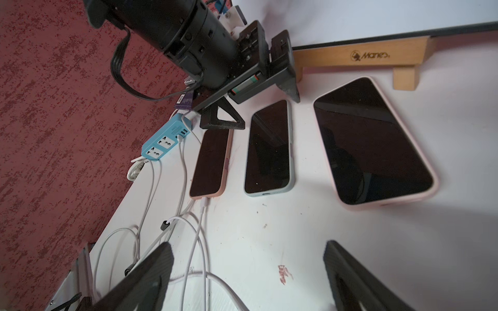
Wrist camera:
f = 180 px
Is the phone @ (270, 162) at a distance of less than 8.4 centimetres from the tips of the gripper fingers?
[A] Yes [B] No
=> B
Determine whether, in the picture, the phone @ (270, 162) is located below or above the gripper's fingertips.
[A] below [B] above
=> B
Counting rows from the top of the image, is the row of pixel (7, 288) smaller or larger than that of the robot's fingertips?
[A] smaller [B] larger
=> B
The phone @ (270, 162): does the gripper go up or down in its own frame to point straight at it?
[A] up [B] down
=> B
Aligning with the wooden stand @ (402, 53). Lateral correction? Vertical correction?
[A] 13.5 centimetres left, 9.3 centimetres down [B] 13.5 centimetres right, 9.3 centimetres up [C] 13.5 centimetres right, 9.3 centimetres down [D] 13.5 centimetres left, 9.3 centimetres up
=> B
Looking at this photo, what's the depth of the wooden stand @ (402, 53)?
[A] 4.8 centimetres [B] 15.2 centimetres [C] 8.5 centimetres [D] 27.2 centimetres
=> B
